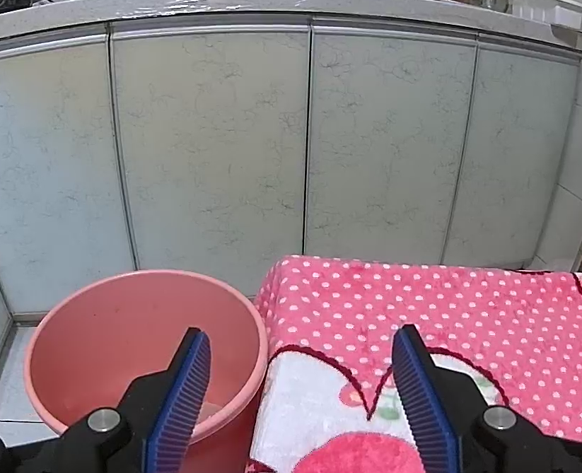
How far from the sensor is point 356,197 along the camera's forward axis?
1.000m

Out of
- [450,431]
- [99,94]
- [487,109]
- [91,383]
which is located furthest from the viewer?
[487,109]

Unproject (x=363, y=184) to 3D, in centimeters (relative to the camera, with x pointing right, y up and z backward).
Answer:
(16.5, 12.0, -98.6)

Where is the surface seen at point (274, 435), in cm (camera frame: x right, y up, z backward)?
(-1.2, -14.0, -28.3)

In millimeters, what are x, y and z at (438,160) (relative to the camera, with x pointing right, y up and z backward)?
(352, 181, -994)

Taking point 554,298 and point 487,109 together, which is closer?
point 554,298

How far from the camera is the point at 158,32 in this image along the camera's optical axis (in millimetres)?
728

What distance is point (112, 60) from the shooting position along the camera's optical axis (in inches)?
28.91

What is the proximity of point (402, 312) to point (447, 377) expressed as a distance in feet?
1.071

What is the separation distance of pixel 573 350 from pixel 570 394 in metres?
0.063

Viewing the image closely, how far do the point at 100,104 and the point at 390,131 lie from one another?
0.619 meters

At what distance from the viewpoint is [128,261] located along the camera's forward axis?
0.959m

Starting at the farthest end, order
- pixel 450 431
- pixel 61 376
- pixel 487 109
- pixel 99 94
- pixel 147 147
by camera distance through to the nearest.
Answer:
pixel 487 109
pixel 147 147
pixel 99 94
pixel 61 376
pixel 450 431

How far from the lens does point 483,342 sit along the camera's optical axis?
1.218 feet

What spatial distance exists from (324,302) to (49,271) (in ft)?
2.597

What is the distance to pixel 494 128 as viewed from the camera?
980 mm

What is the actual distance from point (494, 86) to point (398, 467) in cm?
93.6

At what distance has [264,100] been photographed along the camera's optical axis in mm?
842

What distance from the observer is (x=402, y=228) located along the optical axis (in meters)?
1.070

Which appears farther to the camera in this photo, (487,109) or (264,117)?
(487,109)

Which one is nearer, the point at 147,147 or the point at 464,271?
the point at 464,271

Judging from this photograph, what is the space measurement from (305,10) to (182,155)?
1.249 ft

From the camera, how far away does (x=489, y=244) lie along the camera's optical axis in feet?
3.842
